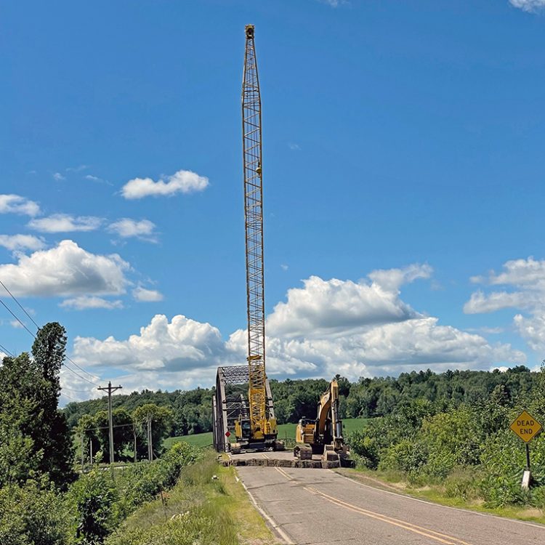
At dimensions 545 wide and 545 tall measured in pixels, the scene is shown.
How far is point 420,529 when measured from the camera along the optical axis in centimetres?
1509

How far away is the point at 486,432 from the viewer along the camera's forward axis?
3027cm

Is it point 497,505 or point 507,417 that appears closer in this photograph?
point 497,505

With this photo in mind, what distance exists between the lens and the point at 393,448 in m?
36.0

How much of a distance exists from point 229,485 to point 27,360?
38233 millimetres

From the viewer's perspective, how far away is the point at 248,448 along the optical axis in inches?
2398

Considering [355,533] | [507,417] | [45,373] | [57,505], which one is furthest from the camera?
[45,373]

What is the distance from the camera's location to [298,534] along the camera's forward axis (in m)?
15.7

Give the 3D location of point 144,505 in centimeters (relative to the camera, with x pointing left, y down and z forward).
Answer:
(704, 1286, 3538)

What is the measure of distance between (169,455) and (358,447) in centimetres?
1698

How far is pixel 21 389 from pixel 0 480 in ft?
89.7

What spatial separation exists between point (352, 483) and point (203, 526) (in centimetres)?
1496

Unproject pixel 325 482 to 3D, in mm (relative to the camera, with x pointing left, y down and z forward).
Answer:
(-2452, 9660, 29406)

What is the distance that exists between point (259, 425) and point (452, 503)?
44.4 metres

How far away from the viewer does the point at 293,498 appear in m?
23.6

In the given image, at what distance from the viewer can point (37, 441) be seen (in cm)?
5681

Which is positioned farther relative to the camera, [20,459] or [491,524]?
[20,459]

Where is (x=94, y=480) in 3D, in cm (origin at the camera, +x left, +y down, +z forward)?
(708, 826, 2542)

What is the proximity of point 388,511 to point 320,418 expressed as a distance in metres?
25.4

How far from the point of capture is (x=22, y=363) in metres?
61.8

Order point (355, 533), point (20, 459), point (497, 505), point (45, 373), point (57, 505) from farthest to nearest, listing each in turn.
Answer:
point (45, 373), point (20, 459), point (57, 505), point (497, 505), point (355, 533)

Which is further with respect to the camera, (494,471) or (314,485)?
(314,485)

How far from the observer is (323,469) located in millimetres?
38344
